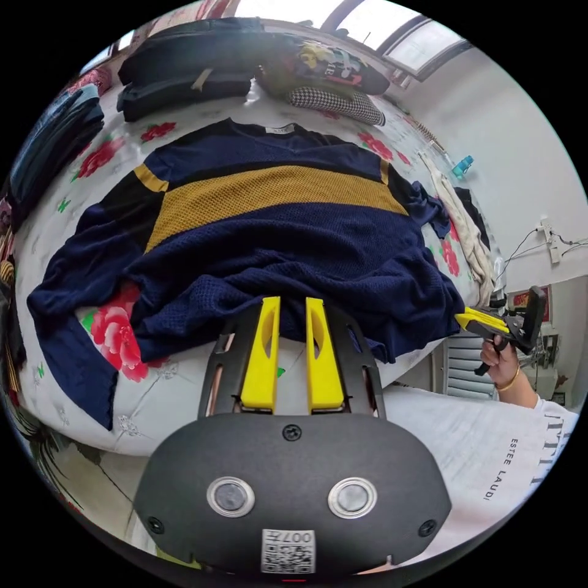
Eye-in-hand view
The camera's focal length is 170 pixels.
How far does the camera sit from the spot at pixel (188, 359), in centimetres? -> Around 19.0 cm.
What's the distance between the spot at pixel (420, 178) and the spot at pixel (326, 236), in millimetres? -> Looks like 687 mm.
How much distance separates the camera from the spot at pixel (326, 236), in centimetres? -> Depth: 25.6 cm.
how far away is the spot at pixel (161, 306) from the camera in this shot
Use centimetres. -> It's about 17.3 cm away.
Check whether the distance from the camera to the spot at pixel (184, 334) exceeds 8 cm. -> Yes
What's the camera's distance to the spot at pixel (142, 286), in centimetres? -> The spot at pixel (142, 286) sits about 15.8 cm away.
